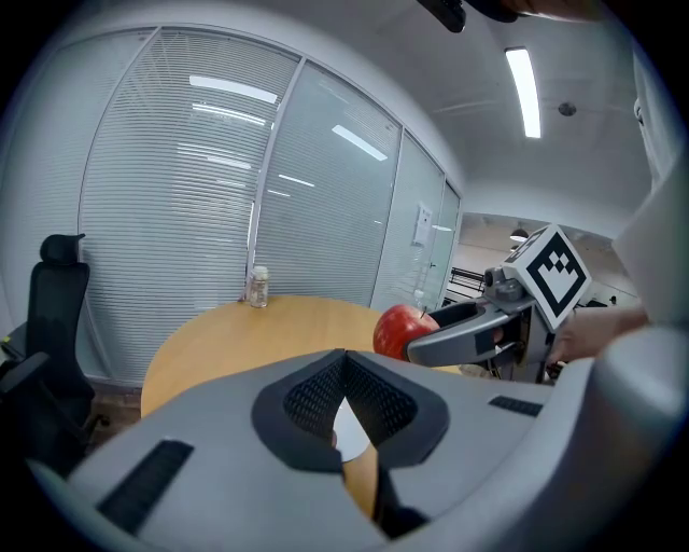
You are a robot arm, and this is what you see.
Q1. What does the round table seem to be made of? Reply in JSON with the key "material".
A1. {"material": "wood"}

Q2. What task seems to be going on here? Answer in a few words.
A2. Moving an apple with a gripper

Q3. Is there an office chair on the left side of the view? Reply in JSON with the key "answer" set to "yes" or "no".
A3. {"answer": "yes"}

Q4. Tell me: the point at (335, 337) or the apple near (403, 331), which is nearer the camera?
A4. apple near (403, 331)

